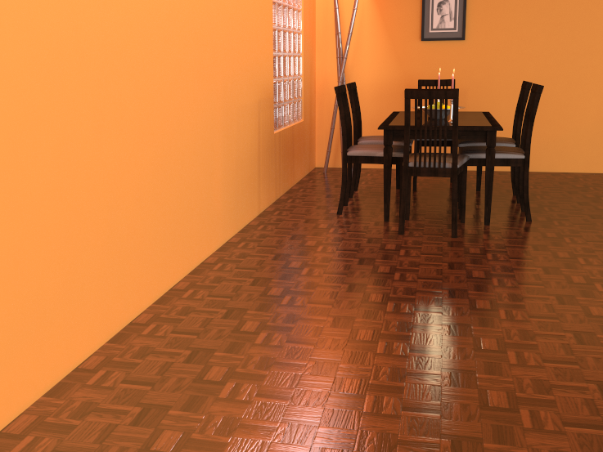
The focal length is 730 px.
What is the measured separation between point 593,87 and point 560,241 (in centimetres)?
267

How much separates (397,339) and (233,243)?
1.53 m

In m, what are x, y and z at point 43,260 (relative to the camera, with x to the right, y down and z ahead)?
(-0.75, 0.10, 2.08)

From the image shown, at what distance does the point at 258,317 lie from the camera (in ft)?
9.04

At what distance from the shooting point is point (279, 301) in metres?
2.94

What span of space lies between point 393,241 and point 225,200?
92 cm

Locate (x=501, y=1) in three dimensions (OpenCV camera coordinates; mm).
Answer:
(1650, -1856, 6029)

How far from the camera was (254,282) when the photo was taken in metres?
3.19

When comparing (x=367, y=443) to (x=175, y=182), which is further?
(x=175, y=182)

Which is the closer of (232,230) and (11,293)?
(11,293)

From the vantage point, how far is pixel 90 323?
2.38 meters

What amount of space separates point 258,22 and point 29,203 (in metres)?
2.74

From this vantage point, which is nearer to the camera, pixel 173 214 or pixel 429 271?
pixel 173 214

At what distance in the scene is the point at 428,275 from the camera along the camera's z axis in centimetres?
329

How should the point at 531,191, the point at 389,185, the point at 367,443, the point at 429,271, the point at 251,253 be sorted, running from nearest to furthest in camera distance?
the point at 367,443 → the point at 429,271 → the point at 251,253 → the point at 389,185 → the point at 531,191

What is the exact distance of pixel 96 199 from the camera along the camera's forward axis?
2382 millimetres

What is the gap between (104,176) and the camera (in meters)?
2.43

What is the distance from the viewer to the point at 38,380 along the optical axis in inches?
81.9

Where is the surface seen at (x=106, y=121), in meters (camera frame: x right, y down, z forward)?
(-0.66, -0.36, 2.44)

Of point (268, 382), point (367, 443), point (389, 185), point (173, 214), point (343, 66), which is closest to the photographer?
point (367, 443)

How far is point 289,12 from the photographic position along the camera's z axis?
17.5 ft

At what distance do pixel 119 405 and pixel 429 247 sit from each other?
7.03ft

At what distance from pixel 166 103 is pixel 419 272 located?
1.36 m
